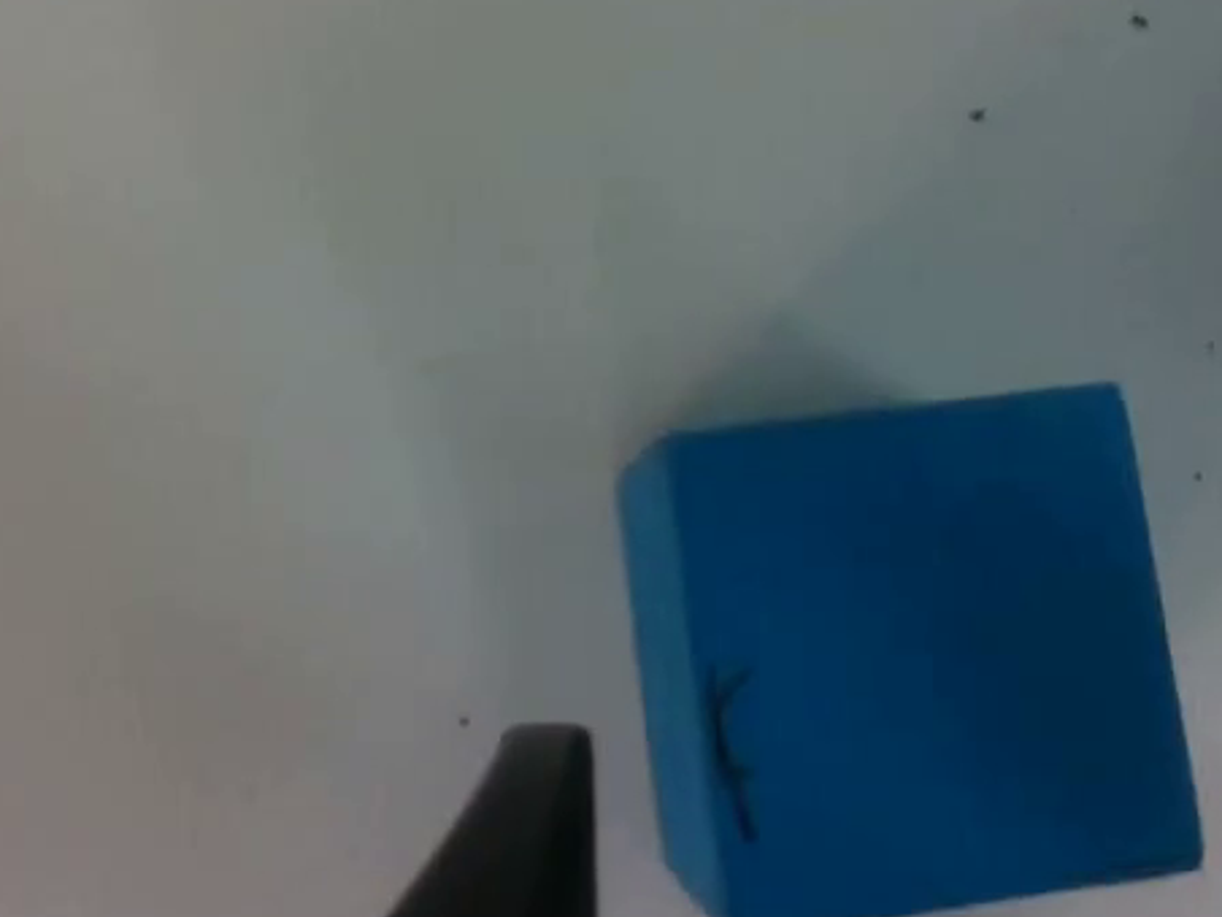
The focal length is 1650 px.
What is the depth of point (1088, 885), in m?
0.16
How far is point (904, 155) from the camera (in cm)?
22.7
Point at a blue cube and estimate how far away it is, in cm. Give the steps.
Pixel: (915, 650)
Edges: (870, 411), (941, 909)
Size in the image = sqrt((941 - 870)^2 + (909 - 411)^2) = 503 px
Actual size: about 4.9 cm
Distance = focal length * actual size / size in the image = 1650 * 4.9 / 503 = 16.1 cm
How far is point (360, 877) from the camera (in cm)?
20.5
